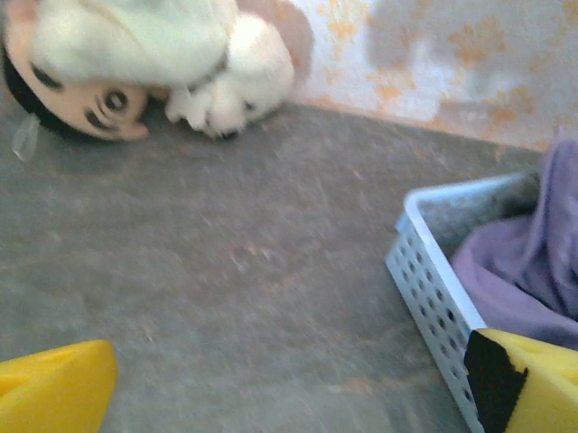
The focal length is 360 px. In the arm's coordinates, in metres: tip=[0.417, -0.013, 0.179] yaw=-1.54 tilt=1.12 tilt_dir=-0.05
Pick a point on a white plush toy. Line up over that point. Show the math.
White plush toy: pixel (221, 60)
Where the gripper would land: (247, 430)
Error right in the picture ≈ -0.048 m
Error up in the picture ≈ 0.270 m
Picture right, in the arm's axes = (cos(yaw), sin(yaw)) = (cos(-1.54), sin(-1.54)) = (0.031, -1.000)
Picture up, in the arm's axes = (-sin(yaw), cos(yaw)) = (1.000, 0.031)
Move = error right · picture right + error up · picture up = -0.048 · (0.031, -1.000) + 0.270 · (1.000, 0.031) = (0.269, 0.056) m
Goal = tip + move = (0.417, -0.013) + (0.269, 0.056) = (0.686, 0.043) m
Length of the move = √(0.269² + 0.056²) = 0.275 m
Lined up to begin with (within 0.02 m)? 0.275 ≥ 0.02, so no
